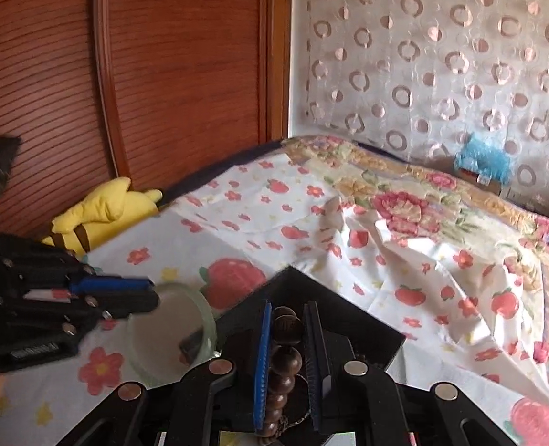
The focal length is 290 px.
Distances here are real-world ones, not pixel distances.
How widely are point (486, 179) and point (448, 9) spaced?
107.5cm

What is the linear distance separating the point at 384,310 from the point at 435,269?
17.8 cm

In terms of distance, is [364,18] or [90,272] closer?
[90,272]

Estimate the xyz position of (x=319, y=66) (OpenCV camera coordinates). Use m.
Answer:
(0.318, -1.157, 1.924)

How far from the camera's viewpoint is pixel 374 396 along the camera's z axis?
62 mm

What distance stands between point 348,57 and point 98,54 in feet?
5.465

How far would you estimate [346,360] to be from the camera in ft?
0.262

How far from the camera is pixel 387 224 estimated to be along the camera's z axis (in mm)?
862

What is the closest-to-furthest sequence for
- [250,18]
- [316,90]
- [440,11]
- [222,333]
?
[222,333] → [250,18] → [440,11] → [316,90]

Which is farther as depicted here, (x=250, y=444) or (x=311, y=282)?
(x=311, y=282)

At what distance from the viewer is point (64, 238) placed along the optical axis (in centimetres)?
52.4

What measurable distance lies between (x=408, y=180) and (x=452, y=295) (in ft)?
2.250

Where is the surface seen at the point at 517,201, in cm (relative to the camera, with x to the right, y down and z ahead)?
(153.4, -16.5, 139.4)

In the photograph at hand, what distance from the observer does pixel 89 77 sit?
65.1 cm

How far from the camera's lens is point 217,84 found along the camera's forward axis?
1.015 metres

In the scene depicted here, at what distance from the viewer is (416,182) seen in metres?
1.109

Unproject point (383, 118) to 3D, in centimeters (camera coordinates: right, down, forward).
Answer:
(73.9, -73.0, 183.3)

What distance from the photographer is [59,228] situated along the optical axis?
520 mm

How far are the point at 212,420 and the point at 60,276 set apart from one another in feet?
0.530

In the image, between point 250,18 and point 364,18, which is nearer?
point 250,18

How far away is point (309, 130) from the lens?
2.252 meters

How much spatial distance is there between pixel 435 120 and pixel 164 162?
161.8cm

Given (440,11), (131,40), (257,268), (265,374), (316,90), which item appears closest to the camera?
(265,374)
